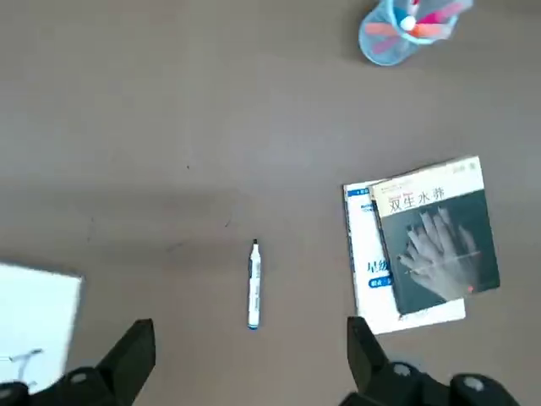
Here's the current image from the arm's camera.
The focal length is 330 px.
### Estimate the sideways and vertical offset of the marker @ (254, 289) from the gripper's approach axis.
Left: 0.018 meters, then down: 0.111 meters.

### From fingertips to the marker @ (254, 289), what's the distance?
Approximately 0.342 meters.

